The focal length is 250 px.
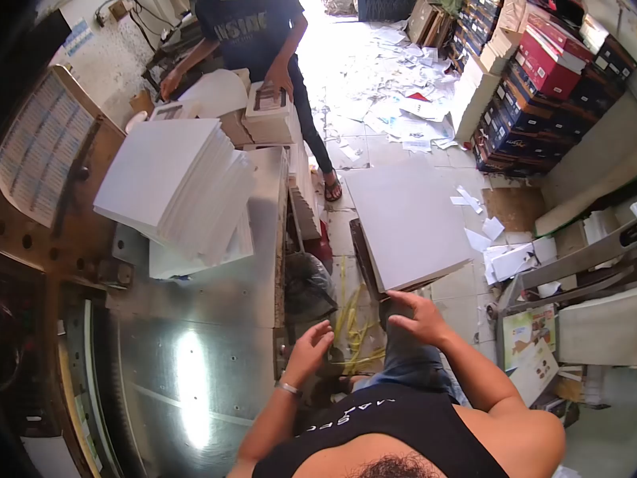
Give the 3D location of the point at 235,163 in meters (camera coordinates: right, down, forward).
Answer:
(-0.176, -0.158, 0.480)

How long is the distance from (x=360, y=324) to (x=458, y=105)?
5.129 feet

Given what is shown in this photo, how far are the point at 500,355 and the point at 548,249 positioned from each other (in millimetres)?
703

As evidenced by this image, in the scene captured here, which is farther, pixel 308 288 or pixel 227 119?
pixel 308 288

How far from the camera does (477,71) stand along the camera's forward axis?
876mm

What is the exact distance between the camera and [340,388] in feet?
3.596

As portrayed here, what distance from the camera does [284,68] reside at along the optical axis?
70.8cm

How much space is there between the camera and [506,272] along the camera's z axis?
1.059m

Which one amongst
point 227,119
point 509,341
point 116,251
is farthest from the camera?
point 509,341

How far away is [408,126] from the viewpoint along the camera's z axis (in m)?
1.487

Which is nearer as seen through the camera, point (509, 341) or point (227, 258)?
point (227, 258)

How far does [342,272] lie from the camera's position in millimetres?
1331

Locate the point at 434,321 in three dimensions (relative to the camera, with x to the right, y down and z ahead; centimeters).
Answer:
(22.4, 16.3, 42.4)

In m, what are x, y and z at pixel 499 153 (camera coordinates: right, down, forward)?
(1.051, -0.507, 1.089)

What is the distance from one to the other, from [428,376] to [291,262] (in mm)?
753

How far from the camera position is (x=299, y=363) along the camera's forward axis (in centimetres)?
45.2

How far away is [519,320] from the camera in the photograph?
894 millimetres

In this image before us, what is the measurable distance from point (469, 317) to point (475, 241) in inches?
17.53

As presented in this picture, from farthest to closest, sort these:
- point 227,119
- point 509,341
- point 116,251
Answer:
1. point 509,341
2. point 227,119
3. point 116,251

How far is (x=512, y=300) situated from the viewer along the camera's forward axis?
953 millimetres

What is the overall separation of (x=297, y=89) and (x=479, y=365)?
1.092m

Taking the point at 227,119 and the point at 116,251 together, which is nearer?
the point at 116,251

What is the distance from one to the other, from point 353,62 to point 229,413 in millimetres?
2298
